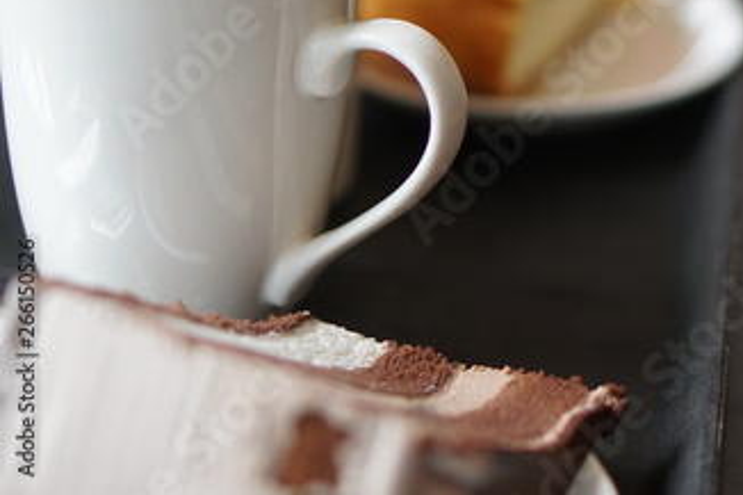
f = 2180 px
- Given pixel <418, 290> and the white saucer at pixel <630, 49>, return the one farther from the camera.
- the white saucer at pixel <630, 49>
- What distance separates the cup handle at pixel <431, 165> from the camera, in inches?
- around 19.9 in
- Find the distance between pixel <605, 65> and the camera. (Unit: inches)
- around 28.5 in
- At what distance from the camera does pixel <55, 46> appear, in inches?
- around 19.1 in
